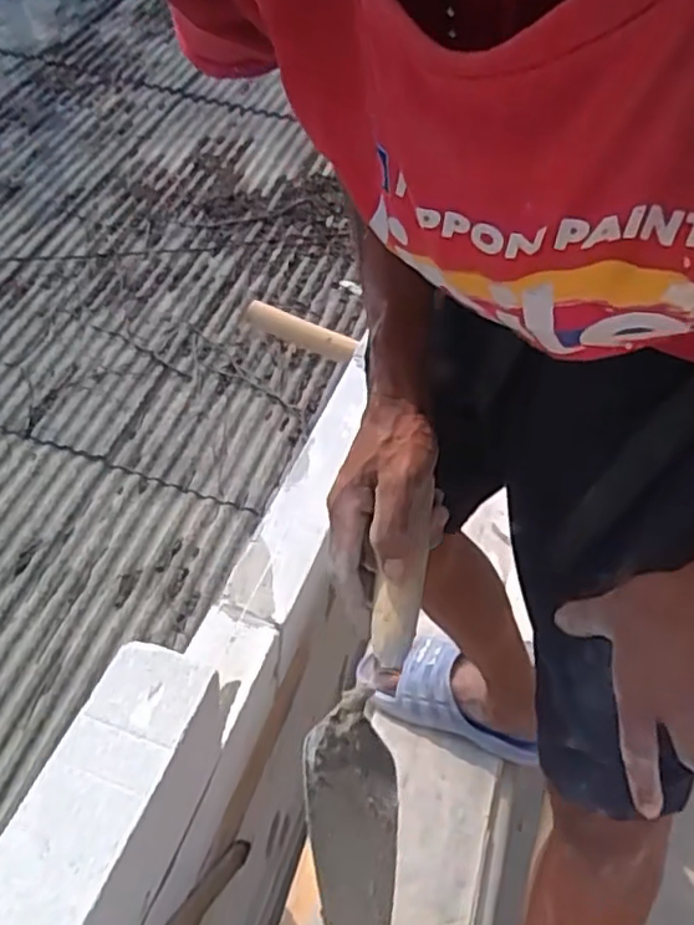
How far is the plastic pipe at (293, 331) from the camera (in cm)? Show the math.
Edge pixels: (244, 310), (353, 354)
Real size ≈ 25.1 cm
Size in the image = √((353 − 244)² + (354 − 310)²) = 118 px
Focal length ≈ 740 px
Distance from the camera = focal length × real size ÷ size in the image = 740 × 25.1 ÷ 118 = 157.4 cm
